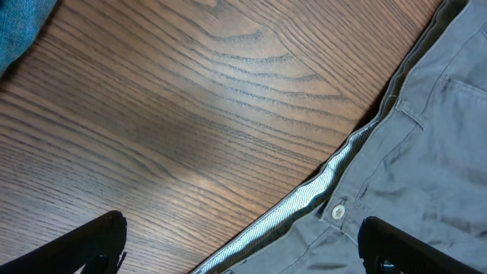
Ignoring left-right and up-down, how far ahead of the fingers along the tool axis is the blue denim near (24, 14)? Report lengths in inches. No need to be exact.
About 3 inches.
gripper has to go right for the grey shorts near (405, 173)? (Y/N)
Y.
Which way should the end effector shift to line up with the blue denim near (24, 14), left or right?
Left.
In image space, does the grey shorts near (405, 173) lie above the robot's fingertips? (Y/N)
Y.
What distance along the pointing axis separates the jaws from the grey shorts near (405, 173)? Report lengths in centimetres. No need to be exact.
About 16 centimetres.
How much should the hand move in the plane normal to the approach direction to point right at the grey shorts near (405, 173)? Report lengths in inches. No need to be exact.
7 inches to the right, 3 inches down.
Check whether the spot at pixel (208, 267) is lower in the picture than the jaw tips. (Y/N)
Y.
